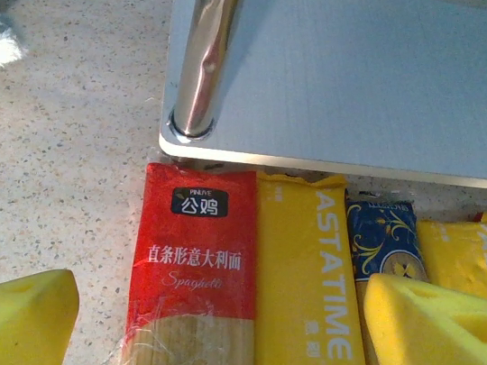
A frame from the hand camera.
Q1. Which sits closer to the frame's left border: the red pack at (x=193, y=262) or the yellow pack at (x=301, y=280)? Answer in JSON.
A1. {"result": "the red pack"}

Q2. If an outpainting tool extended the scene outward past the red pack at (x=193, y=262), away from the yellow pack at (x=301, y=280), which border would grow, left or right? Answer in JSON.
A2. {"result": "left"}

